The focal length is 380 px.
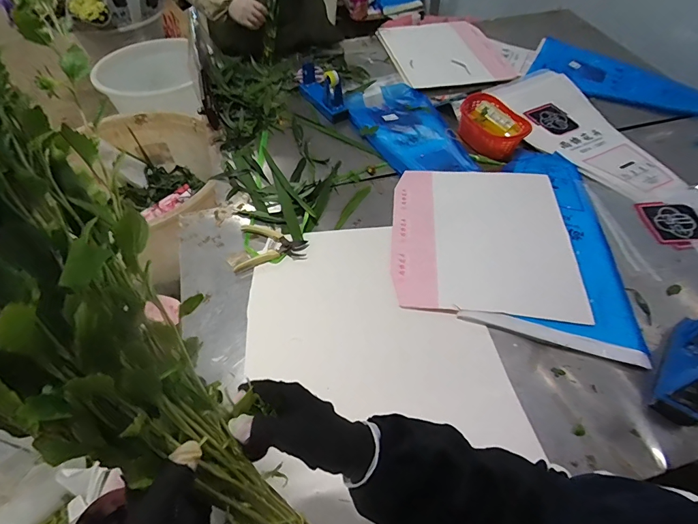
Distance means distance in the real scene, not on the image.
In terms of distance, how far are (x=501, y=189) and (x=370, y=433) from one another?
2.752 ft

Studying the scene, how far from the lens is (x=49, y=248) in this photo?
9.06 inches

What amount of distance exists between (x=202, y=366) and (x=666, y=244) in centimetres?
109.5

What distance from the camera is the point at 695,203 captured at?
1007 millimetres

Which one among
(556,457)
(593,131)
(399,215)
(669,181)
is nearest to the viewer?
(556,457)

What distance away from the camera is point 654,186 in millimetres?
1057

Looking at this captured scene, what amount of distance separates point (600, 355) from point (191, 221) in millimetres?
942

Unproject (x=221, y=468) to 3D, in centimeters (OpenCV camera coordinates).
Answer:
(-10.4, 16.7, 31.0)

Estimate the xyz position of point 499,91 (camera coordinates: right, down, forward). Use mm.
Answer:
(532, -605, 1353)

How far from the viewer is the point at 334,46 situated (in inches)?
60.95

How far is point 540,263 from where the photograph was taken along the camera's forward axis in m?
0.93

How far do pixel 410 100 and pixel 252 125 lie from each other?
1.741 ft

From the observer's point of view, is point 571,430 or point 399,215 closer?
point 571,430

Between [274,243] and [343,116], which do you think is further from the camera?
[343,116]

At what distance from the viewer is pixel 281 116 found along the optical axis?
122.4cm

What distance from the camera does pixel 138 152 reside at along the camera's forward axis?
1.79 meters

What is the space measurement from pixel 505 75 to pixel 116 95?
77.95 inches

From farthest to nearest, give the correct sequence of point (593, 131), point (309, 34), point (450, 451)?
point (309, 34)
point (593, 131)
point (450, 451)

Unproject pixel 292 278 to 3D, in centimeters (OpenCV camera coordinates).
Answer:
(-12.2, 3.6, 82.7)

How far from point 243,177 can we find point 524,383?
83.0 cm

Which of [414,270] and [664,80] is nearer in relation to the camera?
[414,270]

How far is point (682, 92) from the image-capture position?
158.8 cm

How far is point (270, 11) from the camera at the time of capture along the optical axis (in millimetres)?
1342
